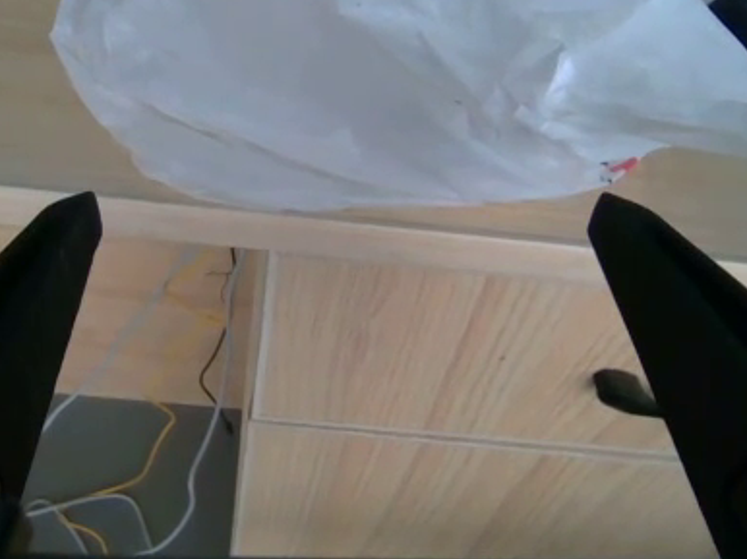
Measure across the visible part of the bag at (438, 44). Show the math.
Real span: about 18.2 cm
Endpoints: (57, 44), (738, 44)
Span in pixels = 738 - 57 = 681 px
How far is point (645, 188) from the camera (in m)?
0.288
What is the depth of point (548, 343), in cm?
30.5
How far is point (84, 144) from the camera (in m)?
0.261
